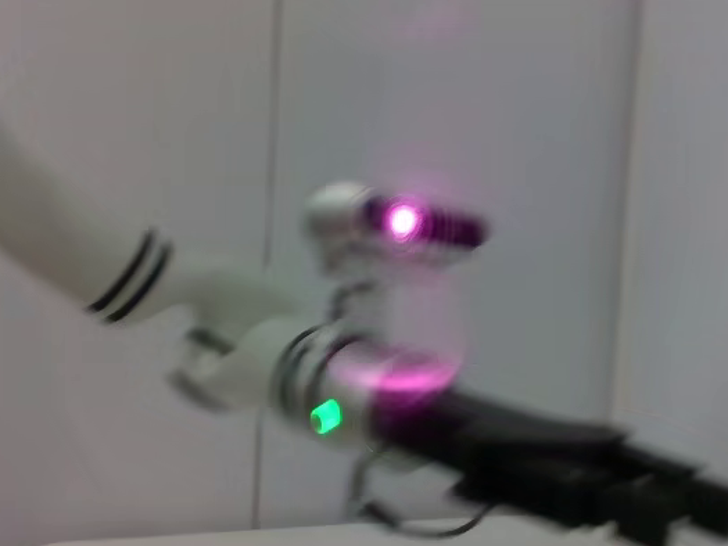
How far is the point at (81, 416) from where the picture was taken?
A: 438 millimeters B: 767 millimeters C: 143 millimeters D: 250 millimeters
B
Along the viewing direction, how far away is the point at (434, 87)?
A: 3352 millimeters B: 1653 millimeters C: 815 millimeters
C
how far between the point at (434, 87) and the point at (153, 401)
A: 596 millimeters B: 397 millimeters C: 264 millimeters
B
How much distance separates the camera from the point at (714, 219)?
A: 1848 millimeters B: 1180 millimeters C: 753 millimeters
C
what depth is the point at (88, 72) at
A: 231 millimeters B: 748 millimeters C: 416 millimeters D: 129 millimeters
B
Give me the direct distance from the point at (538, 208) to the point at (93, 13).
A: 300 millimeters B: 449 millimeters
B
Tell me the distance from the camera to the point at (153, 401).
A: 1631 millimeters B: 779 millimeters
B
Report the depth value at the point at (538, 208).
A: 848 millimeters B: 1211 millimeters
A
